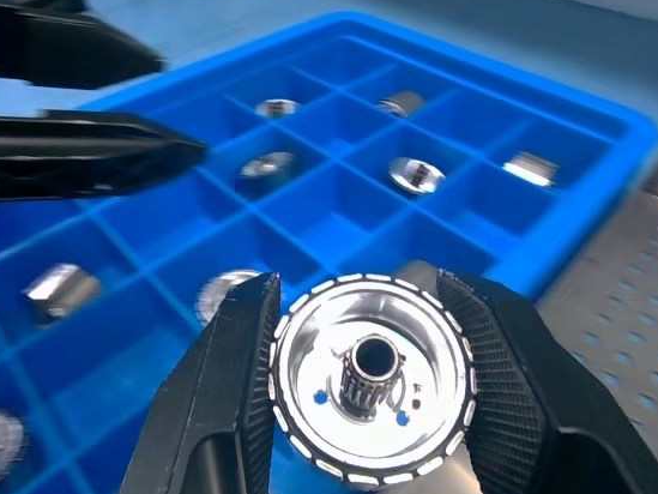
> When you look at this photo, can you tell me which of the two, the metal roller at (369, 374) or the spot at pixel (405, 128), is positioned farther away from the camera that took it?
the spot at pixel (405, 128)
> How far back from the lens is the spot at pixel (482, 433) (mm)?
around 83 millimetres
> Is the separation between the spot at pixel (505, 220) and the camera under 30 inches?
yes
